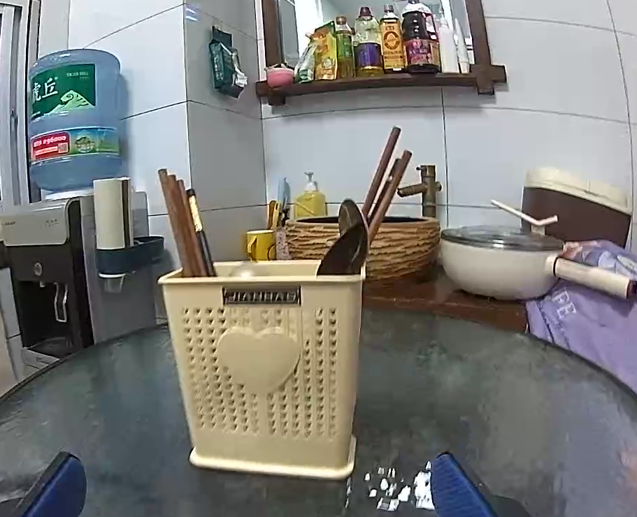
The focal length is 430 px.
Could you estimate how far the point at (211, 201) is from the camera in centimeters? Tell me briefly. 116.6 cm, roughly.
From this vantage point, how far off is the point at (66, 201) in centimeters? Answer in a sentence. I'd say 87.6 cm.
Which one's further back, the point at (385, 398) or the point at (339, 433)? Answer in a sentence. I'd go with the point at (385, 398).
